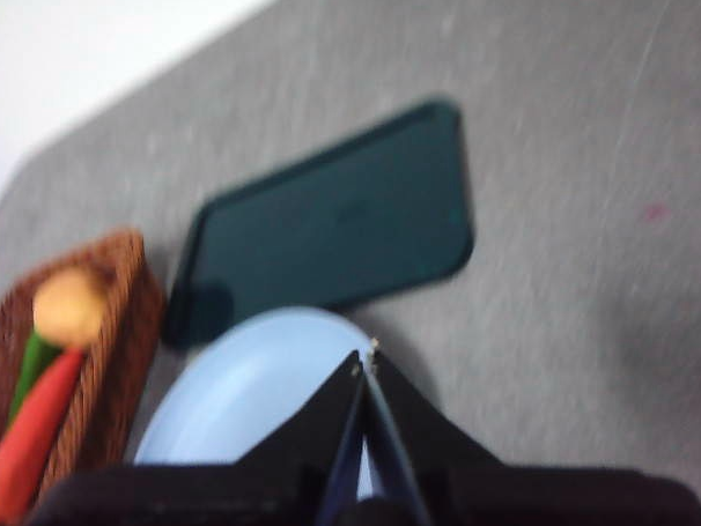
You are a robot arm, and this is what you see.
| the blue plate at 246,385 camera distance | 346 millimeters |
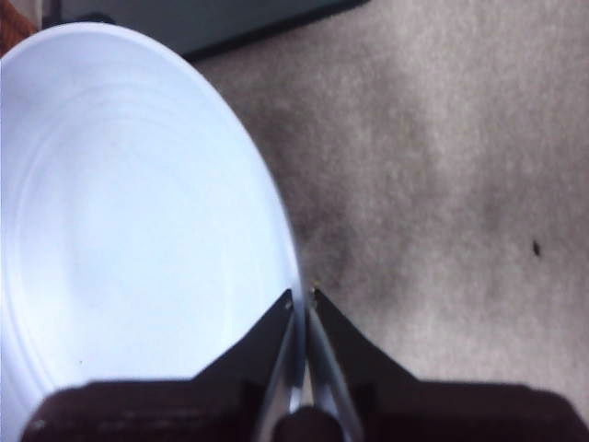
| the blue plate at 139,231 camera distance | 177 millimeters |
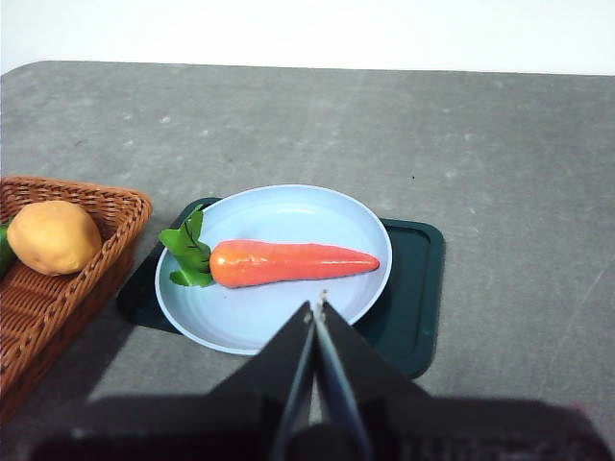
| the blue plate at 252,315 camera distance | 353 millimeters |
